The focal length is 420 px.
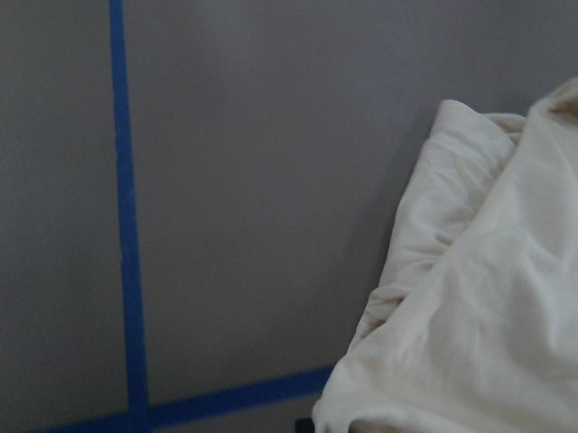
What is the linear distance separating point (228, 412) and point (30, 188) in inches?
6.84

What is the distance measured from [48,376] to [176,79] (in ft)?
0.619

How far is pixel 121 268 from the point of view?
8.93 inches

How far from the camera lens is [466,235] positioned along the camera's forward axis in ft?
0.698

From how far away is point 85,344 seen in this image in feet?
0.693

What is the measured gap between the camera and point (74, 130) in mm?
264

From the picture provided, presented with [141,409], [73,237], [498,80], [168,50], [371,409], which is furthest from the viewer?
[168,50]

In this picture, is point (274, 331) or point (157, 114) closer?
point (274, 331)

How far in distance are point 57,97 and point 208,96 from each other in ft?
0.328

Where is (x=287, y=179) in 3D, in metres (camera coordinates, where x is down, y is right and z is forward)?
(-0.023, -0.001, 0.243)

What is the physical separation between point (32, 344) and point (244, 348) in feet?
0.356

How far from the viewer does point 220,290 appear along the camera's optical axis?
21.9 centimetres

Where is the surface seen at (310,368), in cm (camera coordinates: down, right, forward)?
(7.2, 1.0, 20.2)

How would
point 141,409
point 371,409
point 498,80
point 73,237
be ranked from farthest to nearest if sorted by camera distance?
1. point 498,80
2. point 73,237
3. point 141,409
4. point 371,409

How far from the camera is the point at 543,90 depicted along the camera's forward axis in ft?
0.857

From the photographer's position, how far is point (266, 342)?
208mm

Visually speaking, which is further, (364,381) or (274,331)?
(274,331)

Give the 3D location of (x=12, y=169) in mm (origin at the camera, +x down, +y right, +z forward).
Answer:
(-30, -169, 255)

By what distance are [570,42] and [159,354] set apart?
1.040ft

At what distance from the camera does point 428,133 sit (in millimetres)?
252

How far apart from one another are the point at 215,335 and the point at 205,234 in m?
0.055

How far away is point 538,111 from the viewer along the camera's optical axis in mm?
253

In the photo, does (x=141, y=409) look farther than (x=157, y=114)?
No
